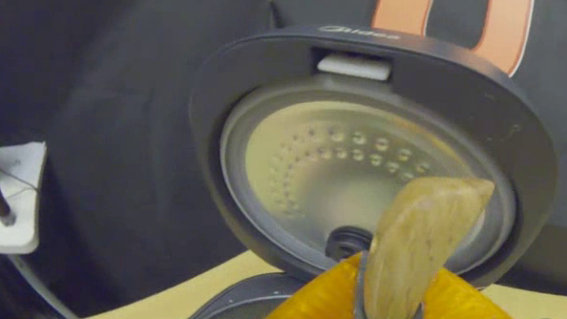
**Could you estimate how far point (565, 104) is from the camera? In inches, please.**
Approximately 11.9 in.

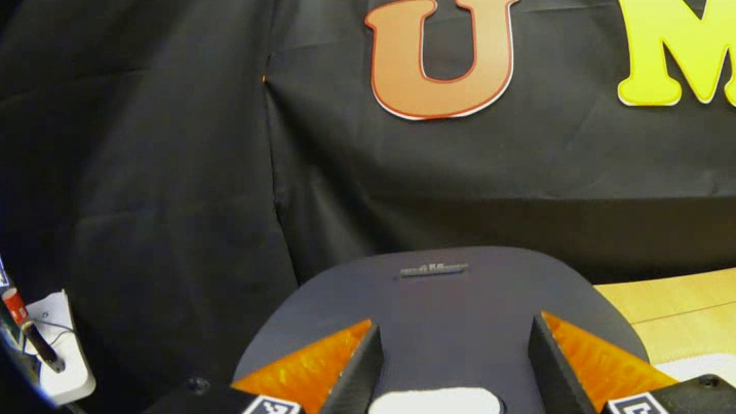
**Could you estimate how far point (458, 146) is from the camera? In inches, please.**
Approximately 19.5 in.

